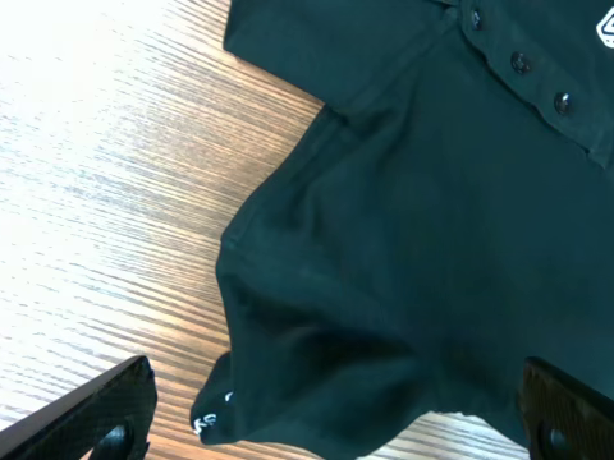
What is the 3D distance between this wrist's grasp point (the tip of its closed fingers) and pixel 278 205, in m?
0.14

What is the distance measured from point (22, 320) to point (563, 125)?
0.33m

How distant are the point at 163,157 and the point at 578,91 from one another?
0.798 ft

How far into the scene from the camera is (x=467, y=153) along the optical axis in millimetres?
238

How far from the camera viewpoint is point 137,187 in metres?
0.23

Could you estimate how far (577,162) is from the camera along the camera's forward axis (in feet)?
0.81

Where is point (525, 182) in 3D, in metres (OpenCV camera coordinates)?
(0.136, -0.030, 0.247)

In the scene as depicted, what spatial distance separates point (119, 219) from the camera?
22.8 centimetres

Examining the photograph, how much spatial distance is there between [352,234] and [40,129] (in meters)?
0.17

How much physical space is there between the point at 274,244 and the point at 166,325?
0.260ft

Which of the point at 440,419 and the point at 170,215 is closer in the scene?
the point at 170,215

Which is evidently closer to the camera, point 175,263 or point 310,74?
point 310,74

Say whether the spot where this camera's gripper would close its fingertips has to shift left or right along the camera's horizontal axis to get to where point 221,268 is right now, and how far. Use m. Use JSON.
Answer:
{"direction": "left", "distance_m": 0.053}

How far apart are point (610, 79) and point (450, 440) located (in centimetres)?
26.2

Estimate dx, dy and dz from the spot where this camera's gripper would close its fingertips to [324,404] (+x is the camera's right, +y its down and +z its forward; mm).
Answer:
(4, 69, 149)

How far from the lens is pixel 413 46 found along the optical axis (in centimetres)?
21.9

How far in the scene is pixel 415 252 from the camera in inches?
9.77

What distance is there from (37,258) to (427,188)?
0.22 metres

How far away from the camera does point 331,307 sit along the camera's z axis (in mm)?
247

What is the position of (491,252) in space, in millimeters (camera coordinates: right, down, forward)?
(118, 14, 256)

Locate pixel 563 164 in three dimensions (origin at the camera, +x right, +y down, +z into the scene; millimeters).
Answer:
(161, -41, 247)

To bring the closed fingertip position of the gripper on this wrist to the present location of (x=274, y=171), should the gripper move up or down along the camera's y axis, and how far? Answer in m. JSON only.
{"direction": "up", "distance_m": 0.065}

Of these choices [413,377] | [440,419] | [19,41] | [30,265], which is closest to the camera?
[19,41]

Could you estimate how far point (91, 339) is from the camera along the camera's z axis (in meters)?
0.24

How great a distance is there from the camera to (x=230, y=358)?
9.07 inches

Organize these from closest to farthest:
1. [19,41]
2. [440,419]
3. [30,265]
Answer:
[19,41], [30,265], [440,419]
